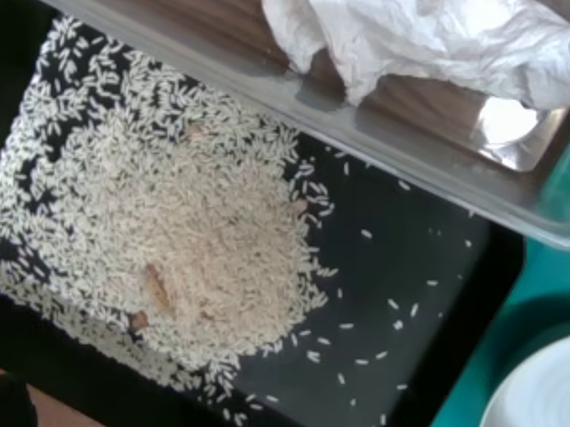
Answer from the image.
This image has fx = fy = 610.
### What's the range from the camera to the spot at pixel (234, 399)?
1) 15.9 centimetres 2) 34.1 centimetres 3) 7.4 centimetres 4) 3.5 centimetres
2) 34.1 centimetres

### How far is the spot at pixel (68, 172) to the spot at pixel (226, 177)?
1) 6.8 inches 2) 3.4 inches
2) 3.4 inches

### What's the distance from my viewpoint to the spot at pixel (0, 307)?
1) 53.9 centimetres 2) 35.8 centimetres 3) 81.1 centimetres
2) 35.8 centimetres

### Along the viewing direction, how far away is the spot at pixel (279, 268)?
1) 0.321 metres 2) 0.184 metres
1) 0.321 metres

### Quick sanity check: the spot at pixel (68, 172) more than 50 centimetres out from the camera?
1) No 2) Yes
1) No

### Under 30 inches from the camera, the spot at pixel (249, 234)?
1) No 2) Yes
2) Yes

